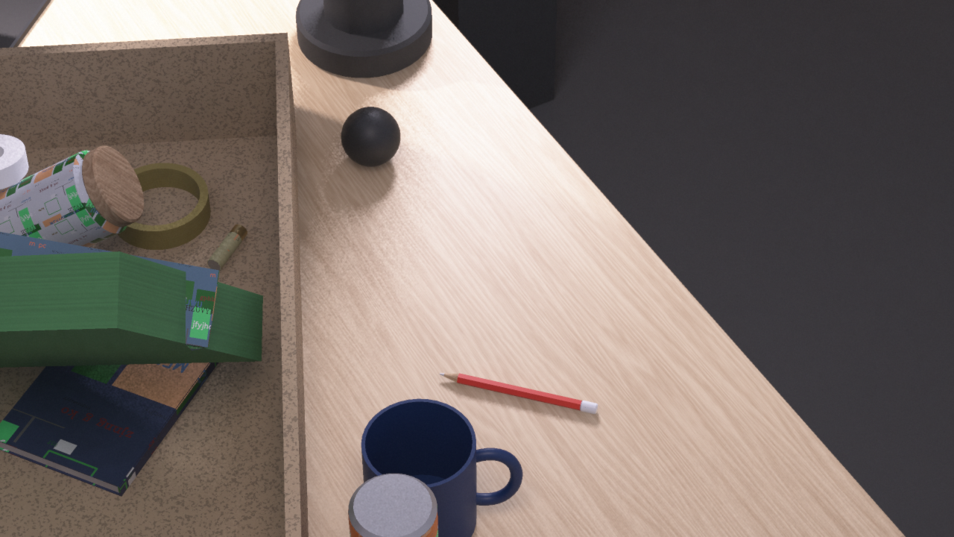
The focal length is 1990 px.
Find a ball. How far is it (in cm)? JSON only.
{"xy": [370, 136], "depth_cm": 186.4}
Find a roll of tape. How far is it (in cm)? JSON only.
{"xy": [179, 227], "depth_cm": 181.2}
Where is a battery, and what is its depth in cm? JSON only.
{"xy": [227, 247], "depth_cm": 180.7}
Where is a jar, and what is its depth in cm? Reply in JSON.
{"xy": [74, 200], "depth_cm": 170.5}
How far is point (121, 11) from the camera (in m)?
2.070
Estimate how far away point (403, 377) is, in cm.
172.0
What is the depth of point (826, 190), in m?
3.037
